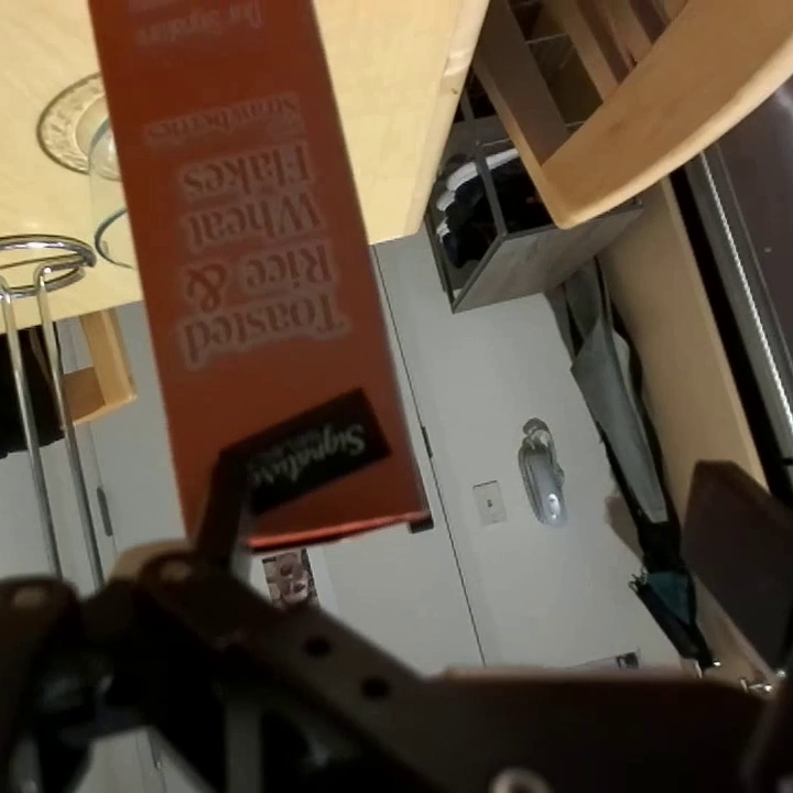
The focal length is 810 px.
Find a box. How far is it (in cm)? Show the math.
Position in the image: (271, 348)
Opposite edges: (143, 283), (365, 238)
Apparent size = sqrt((365 - 143)^2 + (283 - 238)^2) = 227 px
Physical size: about 4.7 cm
Distance = focal length * physical size / apparent size = 810 * 4.7 / 227 = 16.8 cm
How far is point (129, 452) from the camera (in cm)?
229.1
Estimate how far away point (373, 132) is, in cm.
61.4
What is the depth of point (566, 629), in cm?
216.6
